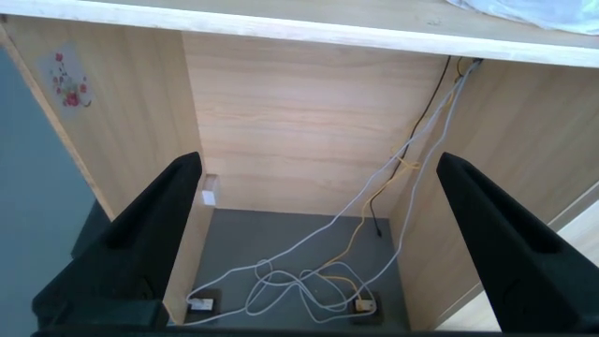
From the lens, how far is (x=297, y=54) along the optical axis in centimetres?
81.6

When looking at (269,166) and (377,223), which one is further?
(377,223)

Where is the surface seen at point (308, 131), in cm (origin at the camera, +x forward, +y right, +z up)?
(99.6, 2.2, 15.3)

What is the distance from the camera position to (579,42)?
1.046ft

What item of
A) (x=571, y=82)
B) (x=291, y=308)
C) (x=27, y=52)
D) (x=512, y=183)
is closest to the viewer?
(x=27, y=52)

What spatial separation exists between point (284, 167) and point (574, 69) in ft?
2.56

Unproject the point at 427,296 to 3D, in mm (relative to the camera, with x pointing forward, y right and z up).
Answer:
(973, 381, -350)

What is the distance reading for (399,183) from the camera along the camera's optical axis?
1152 mm

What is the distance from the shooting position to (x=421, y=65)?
837 millimetres

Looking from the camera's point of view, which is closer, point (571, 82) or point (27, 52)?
point (27, 52)

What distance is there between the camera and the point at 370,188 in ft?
3.87

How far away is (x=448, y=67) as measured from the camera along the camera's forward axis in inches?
32.60

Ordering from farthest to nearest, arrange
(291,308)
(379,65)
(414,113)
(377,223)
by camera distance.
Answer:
(377,223)
(291,308)
(414,113)
(379,65)

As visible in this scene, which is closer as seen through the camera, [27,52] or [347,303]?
[27,52]

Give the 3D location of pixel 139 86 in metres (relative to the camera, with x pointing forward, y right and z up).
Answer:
(0.602, -0.308, 0.180)

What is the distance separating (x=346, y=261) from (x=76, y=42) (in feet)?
3.31

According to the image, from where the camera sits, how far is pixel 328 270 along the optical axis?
3.769ft

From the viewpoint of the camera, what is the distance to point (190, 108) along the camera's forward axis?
2.914ft

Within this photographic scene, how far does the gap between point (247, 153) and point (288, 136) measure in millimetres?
159

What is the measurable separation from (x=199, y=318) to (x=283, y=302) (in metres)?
0.27

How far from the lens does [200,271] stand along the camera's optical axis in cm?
111.2

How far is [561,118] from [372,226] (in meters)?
0.79

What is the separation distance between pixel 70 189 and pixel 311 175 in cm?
100.2
